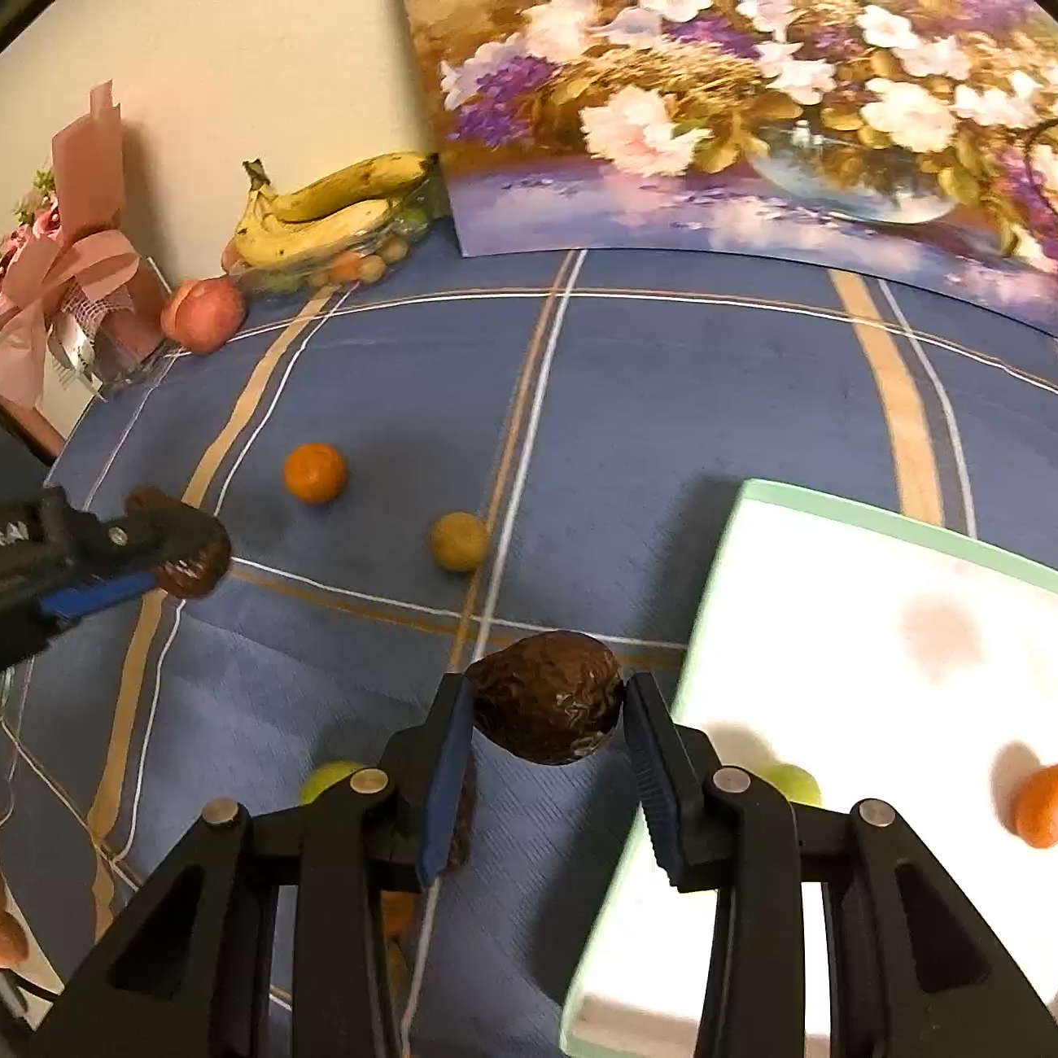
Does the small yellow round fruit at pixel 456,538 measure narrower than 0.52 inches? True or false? false
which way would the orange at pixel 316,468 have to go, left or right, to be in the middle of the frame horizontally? right
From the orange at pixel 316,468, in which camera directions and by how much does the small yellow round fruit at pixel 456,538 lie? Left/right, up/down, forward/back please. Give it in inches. right by 3.2 inches, down by 1.5 inches and back by 1.0 inches
